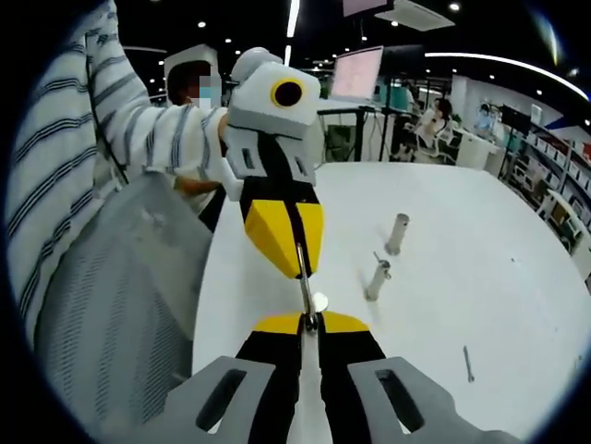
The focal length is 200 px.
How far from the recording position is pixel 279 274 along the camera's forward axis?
0.837ft

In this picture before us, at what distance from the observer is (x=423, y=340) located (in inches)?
6.56

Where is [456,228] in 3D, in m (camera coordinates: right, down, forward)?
(0.320, 0.004, 0.322)

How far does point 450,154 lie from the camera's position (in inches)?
102.99

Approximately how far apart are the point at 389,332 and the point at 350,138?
2348 millimetres

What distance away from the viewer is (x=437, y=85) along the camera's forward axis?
3.30 meters

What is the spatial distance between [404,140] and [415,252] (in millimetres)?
2438

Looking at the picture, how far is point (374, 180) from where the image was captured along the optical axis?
1.550 ft

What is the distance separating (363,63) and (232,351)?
844 millimetres

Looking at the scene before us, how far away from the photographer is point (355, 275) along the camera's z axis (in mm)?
251

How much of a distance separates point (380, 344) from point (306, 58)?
5883 mm

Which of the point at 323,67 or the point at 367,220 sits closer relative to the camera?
the point at 367,220

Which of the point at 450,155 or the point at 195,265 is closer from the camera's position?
the point at 195,265

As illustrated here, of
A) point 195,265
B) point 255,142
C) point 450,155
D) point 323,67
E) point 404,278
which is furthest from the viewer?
point 323,67

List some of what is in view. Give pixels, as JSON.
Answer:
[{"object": "cotter pin", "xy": [305, 278]}]

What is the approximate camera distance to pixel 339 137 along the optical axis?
214.6cm

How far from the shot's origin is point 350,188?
1.440 ft

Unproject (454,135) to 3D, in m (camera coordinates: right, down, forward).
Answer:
(2.611, -1.576, 2.389)
